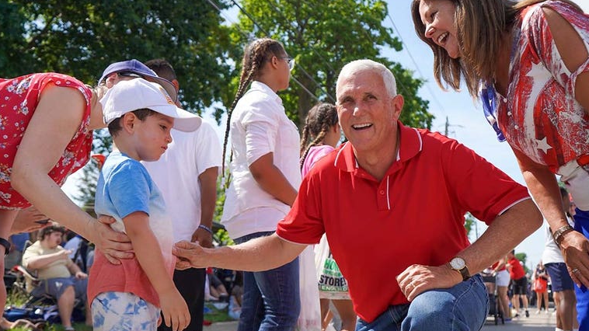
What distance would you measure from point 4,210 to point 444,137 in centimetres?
205

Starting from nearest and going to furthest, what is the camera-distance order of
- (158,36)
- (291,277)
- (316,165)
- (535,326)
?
(316,165), (291,277), (535,326), (158,36)

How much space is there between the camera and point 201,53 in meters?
22.9

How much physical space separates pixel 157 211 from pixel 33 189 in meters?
0.52

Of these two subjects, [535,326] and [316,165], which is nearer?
[316,165]

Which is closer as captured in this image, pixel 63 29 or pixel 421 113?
pixel 63 29

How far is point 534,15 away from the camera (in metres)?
3.03

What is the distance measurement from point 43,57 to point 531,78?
20.7 m

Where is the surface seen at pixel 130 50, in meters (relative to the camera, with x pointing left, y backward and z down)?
(4.47, -20.94, -3.12)

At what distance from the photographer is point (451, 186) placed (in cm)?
328

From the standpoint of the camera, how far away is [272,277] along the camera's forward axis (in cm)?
451

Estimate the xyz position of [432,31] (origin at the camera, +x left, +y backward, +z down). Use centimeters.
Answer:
(-60, -337, -59)

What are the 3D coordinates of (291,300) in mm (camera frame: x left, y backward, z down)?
(21, -4532, 791)

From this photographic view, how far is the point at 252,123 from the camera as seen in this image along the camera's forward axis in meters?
4.91

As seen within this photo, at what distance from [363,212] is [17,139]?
153 centimetres

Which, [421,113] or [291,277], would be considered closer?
[291,277]

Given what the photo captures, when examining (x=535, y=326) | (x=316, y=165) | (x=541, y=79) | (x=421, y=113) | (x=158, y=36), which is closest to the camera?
(x=541, y=79)

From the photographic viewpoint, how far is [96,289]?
10.7 feet

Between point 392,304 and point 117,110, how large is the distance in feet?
4.76

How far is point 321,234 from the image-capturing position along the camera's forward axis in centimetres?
366

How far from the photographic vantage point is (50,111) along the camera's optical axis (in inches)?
129

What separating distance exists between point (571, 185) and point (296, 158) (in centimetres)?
227

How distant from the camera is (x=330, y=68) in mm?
34775
